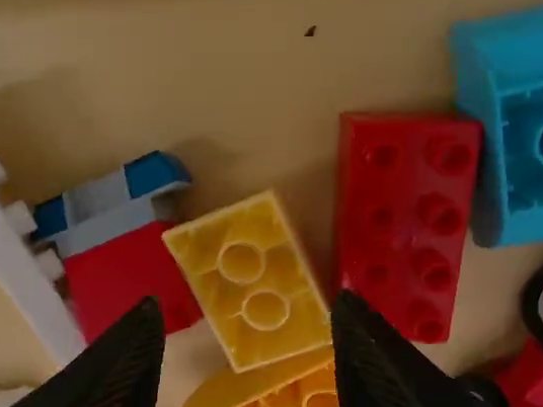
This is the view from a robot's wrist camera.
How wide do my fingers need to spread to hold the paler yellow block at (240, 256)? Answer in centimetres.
3
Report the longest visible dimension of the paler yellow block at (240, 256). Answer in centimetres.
5
